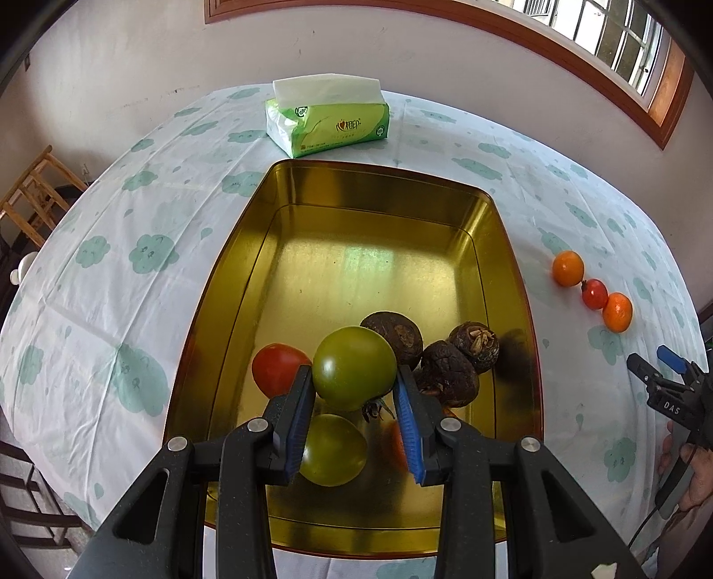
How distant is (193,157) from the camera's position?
279mm

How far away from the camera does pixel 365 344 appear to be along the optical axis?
0.353 ft

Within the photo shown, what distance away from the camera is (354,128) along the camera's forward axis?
0.890 feet

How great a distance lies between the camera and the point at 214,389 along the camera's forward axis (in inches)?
5.57

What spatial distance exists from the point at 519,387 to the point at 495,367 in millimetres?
34

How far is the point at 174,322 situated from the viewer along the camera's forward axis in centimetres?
16.7

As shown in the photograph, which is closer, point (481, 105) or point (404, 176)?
point (404, 176)

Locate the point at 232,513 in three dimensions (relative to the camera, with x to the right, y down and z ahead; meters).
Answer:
(-0.026, 0.046, 0.042)

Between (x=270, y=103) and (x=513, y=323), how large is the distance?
0.340 metres

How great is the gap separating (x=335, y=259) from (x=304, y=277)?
2.8 cm

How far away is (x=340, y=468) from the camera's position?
0.109 m

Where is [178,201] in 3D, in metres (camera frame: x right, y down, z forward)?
(-0.186, -0.107, 0.232)

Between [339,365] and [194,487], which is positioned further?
[339,365]

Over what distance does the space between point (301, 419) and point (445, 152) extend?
1.189 feet

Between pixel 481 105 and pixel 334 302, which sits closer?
pixel 334 302

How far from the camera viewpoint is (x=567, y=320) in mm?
196

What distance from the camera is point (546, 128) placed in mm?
534
